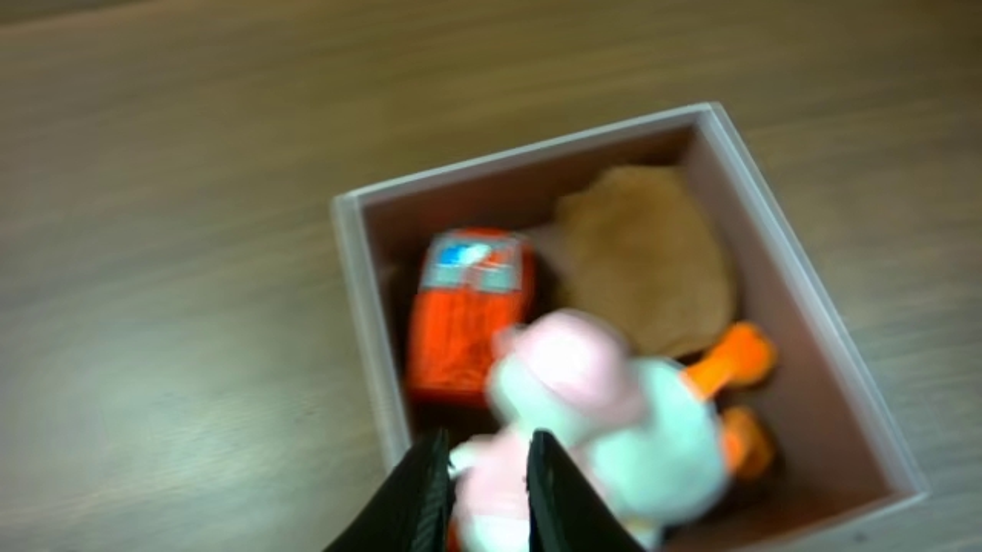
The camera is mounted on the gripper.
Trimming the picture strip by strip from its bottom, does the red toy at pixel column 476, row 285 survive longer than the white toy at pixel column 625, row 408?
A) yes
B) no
A
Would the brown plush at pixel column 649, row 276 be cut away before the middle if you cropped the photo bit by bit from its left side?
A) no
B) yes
A
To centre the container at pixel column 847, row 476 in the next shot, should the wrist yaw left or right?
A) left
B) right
B
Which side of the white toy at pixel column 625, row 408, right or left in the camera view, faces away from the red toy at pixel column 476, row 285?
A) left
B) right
B
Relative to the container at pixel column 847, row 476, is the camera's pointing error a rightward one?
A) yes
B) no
B
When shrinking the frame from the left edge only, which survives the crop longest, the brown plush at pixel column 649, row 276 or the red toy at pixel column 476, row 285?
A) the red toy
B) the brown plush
B
